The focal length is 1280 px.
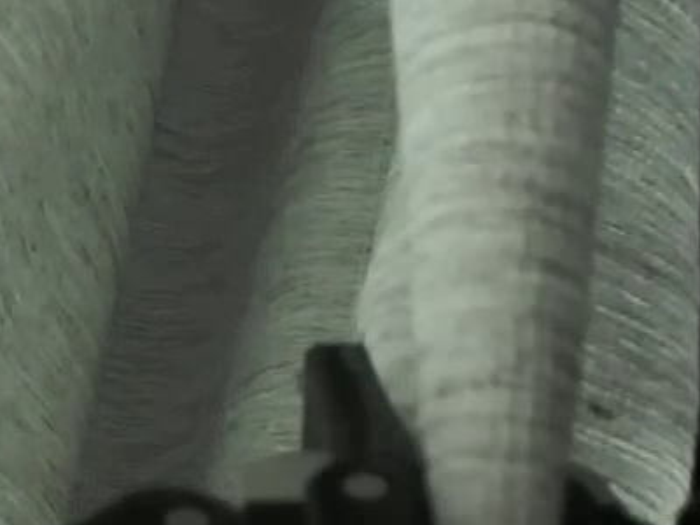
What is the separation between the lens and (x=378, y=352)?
0.15 meters

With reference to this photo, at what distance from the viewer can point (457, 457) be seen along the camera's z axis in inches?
5.46

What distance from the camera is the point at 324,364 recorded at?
16.0 cm

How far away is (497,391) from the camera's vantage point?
0.14 m

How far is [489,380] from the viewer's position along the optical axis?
0.457ft

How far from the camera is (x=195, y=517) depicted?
12.1 centimetres
